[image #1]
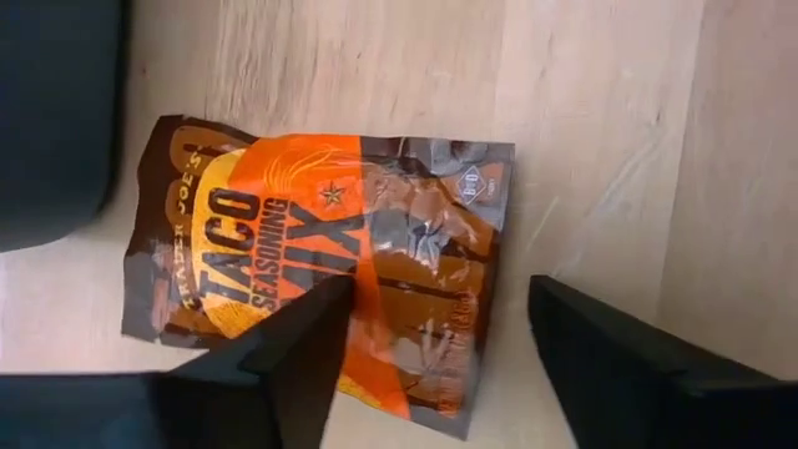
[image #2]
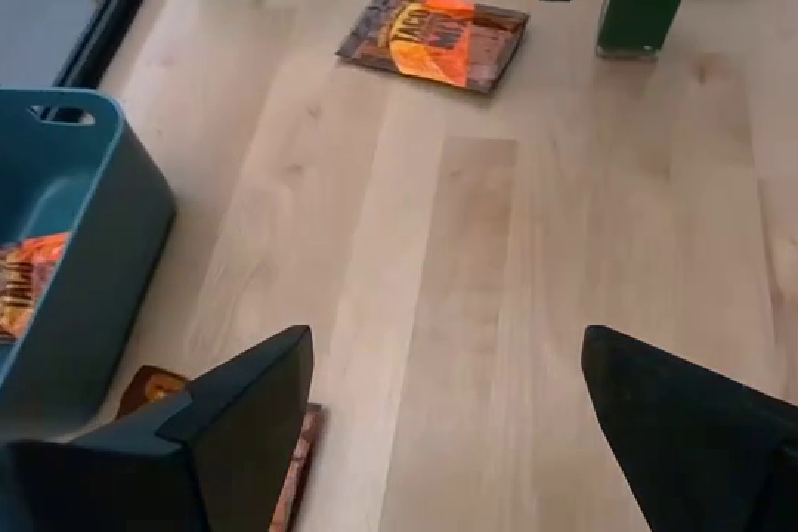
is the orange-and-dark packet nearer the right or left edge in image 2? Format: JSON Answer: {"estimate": "left"}
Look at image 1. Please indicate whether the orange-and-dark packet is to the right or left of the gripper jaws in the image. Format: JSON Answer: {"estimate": "left"}
